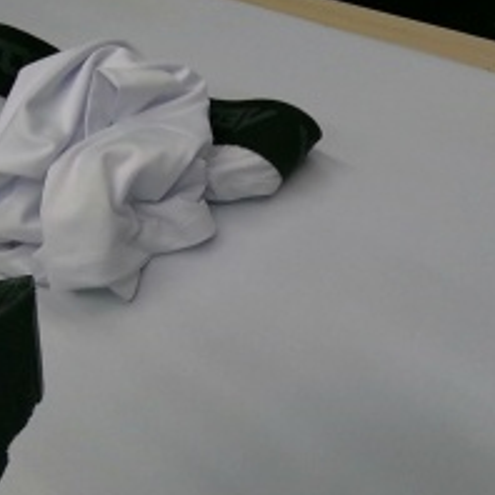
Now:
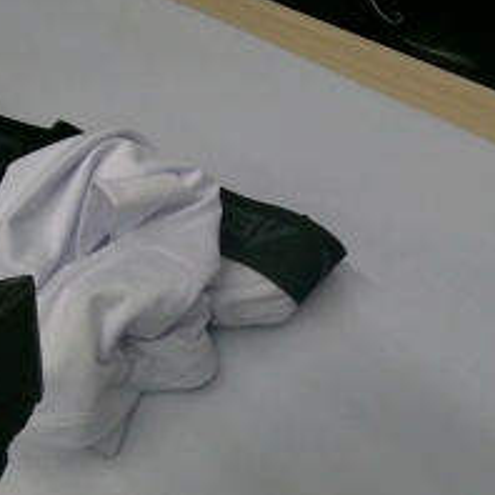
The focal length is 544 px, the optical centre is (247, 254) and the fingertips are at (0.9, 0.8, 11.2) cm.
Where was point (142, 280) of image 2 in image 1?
[146, 142]
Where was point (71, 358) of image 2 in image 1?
[88, 203]
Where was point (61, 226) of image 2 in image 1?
[71, 110]
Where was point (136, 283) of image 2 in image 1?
[140, 144]
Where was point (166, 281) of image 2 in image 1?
[166, 143]
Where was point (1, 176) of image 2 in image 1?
[13, 79]
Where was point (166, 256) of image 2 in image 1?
[164, 128]
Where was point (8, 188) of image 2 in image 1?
[21, 85]
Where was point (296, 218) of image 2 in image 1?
[274, 104]
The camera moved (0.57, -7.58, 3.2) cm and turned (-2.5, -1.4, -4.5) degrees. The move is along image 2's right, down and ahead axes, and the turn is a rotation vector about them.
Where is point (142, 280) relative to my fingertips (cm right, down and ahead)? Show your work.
Same point in image 1: (146, 142)
Lens distortion: small
Corrected for the turn = (146, 142) rotated by (2.5, 1.4, 4.5) degrees = (169, 110)
Parallax in y = 110 − 280 = -170 px
Pixels from centre = 110 − 254 = -144 px
Depth = (focal length × move down − pixels from centre × move ahead) / parallax = (544 × (-7.58) − (-144) × 3.2) / (-170) = (-4123.52 − (-460.8)) / (-170) = -3662.72 / (-170) = 21.5 cm
Right of the camera = (x − centre x) × depth / focal length = (142 − 247) × 21.5 / 544 = -4.1 cm
Down from the camera = (y − centre y) × depth / focal length = (280 − 254) × 21.5 / 544 = 1.0 cm
Offset = (right, down, depth) − fingertips = (-4.1, 1.0, 21.5) − (0.9, 0.8, 11.2) = (-5.0, 0.2, 10.3) cm
Would closing now pinch that exact spot? no
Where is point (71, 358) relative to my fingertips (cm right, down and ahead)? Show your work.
Same point in image 1: (88, 203)
Lens distortion: small
Corrected for the turn = (88, 203) rotated by (2.5, 1.4, 4.5) degrees = (107, 168)
Parallax in y = 168 − 358 = -190 px
Pixels from centre = 168 − 254 = -86 px
Depth = (focal length × move down − pixels from centre × move ahead) / parallax = (544 × (-7.58) − (-86) × 3.2) / (-190) = (-4123.52 − (-275.2)) / (-190) = -3848.32 / (-190) = 20.3 cm
Right of the camera = (x − centre x) × depth / focal length = (71 − 247) × 20.3 / 544 = -6.6 cm
Down from the camera = (y − centre y) × depth / focal length = (358 − 254) × 20.3 / 544 = 3.9 cm
Offset = (right, down, depth) − fingertips = (-6.6, 3.9, 20.3) − (0.9, 0.8, 11.2) = (-7.5, 3.1, 9.1) cm
Would closing now pinch that exact spot? no
